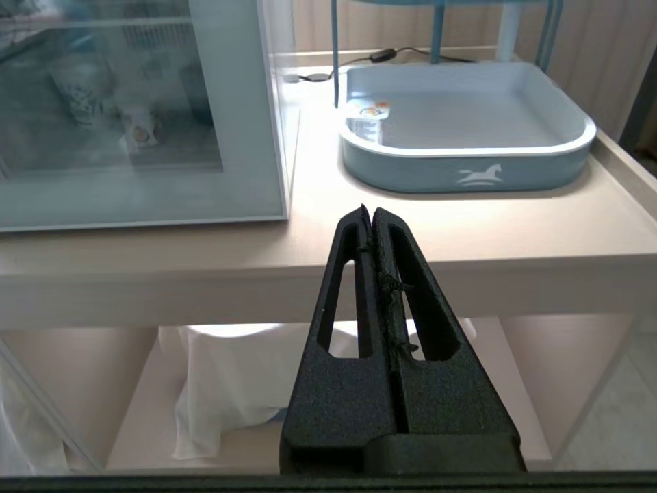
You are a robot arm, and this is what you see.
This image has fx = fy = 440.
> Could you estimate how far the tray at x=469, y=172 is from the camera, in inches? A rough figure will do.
22
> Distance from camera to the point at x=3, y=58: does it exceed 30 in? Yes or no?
no
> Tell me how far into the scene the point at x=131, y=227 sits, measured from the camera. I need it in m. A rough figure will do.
0.53
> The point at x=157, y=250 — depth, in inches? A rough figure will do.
20
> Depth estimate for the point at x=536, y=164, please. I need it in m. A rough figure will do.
0.54
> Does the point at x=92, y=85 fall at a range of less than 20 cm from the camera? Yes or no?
no
